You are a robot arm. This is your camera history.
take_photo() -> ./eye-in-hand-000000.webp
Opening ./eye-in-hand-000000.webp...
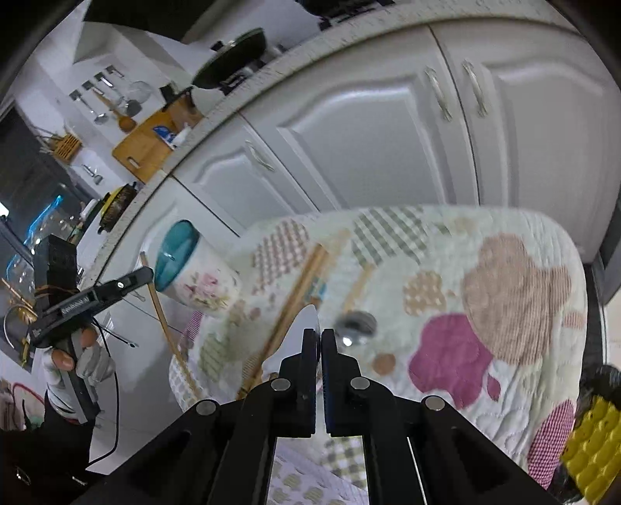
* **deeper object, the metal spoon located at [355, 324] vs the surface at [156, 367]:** the surface at [156, 367]
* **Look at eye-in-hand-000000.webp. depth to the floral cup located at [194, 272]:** 12.3 inches
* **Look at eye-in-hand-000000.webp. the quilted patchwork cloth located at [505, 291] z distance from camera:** 6.5 inches
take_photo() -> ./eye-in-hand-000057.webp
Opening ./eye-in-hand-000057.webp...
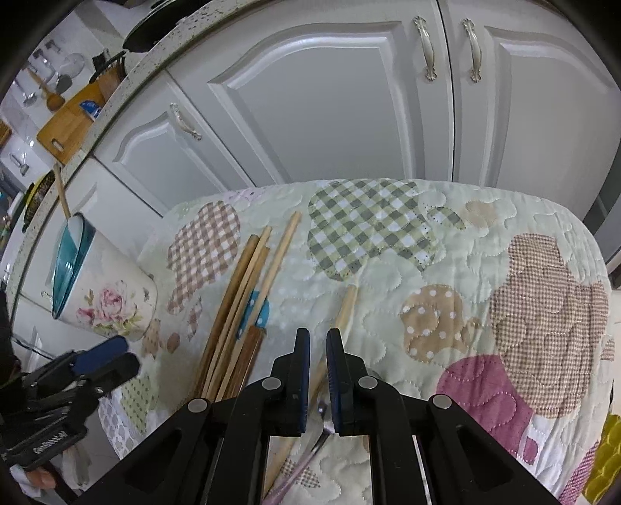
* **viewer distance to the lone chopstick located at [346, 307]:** 6.2 inches
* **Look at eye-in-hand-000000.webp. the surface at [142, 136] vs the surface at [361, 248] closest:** the surface at [361, 248]
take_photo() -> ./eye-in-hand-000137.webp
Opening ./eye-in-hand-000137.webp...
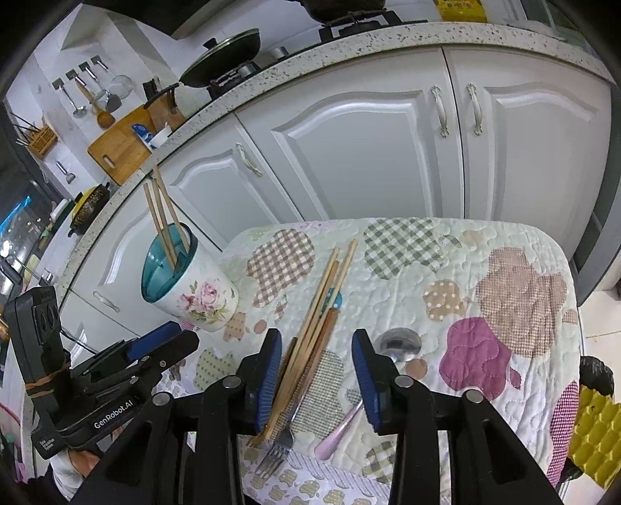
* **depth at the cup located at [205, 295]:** 11.7 inches
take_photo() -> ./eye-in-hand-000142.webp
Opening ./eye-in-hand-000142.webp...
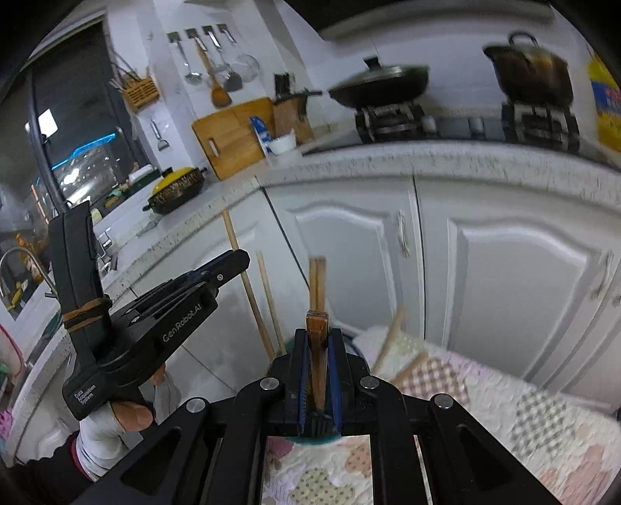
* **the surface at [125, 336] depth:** 3.8 inches
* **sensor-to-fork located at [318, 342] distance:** 4.8 inches
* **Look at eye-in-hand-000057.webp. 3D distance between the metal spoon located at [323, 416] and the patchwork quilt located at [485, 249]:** 6.1 inches
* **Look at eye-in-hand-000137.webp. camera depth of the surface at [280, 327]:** 11.7 inches
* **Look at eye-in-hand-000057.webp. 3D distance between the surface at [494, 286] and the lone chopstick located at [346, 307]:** 4.1 inches
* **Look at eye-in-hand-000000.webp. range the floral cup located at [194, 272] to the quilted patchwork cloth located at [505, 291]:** 14.7 inches
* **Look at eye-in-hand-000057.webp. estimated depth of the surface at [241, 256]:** 8.2 inches
